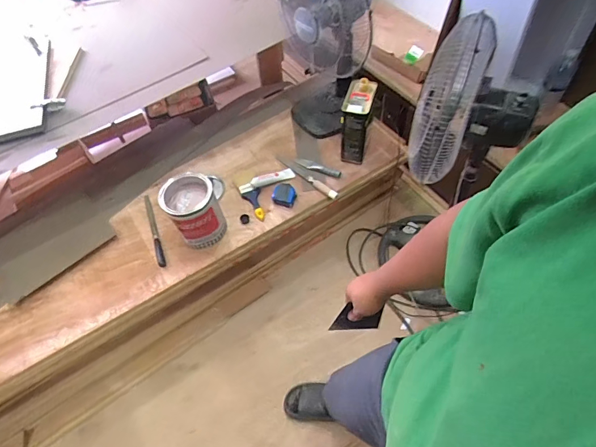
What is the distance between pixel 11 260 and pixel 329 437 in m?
1.160

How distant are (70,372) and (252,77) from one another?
5.582ft

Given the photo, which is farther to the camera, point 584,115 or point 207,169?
point 207,169

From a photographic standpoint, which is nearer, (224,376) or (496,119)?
(496,119)

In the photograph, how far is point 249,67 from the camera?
2.151 m

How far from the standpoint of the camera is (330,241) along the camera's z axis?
60.98 inches

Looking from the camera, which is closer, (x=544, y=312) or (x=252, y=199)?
(x=544, y=312)

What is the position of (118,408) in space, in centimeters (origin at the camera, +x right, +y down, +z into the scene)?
(-58.8, 60.5, 127.0)

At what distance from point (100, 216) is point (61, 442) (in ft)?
2.400

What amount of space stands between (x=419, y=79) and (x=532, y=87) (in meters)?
0.353

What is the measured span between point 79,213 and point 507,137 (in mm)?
1355

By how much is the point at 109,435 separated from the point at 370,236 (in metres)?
1.113

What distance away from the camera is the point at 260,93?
1589 mm

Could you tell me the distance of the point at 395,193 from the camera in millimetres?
1596

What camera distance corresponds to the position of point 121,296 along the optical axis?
1.195 metres

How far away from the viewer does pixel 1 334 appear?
113.2cm

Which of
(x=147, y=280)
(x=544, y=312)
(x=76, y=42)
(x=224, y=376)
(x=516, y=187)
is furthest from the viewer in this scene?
(x=76, y=42)

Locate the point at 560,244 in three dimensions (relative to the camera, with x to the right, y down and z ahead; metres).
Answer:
(0.137, 0.011, 0.202)

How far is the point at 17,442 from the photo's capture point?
1.195m

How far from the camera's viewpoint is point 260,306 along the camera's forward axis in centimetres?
146.2

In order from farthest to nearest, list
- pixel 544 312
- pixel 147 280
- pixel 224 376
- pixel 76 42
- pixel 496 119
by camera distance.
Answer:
pixel 76 42 > pixel 224 376 > pixel 147 280 > pixel 496 119 > pixel 544 312

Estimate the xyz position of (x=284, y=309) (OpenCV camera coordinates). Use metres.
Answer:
(-0.051, 0.319, 1.443)

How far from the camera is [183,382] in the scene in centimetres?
132.0
